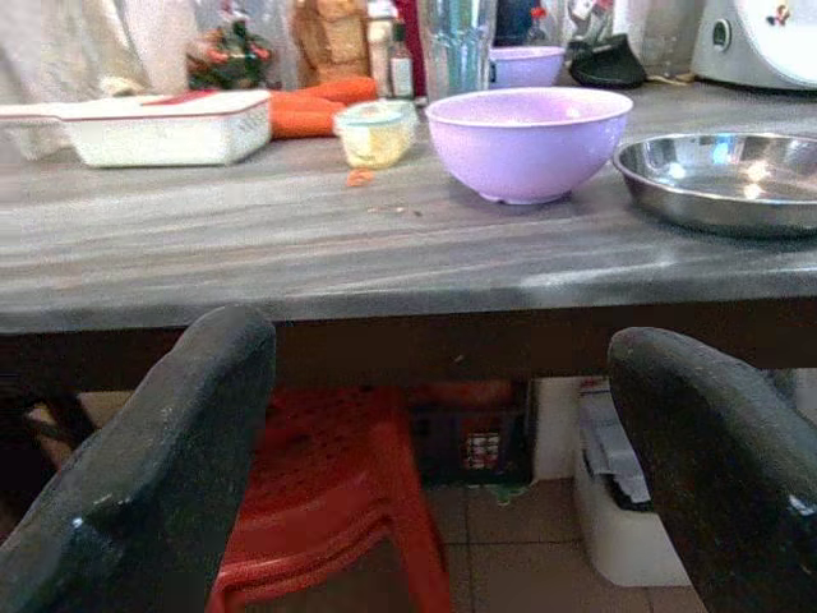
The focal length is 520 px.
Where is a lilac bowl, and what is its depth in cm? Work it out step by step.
Location: (526, 142)
Edge pixels: (433, 146), (615, 146)
Span in pixels = 615 − 433 = 182 px
True span ≈ 12.0 cm
Depth = focal length × true span ÷ span in pixels = 520 × 12.0 ÷ 182 = 34.3 cm
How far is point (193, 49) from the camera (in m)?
0.695
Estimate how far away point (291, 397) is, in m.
0.605
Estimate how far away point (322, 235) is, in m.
0.347
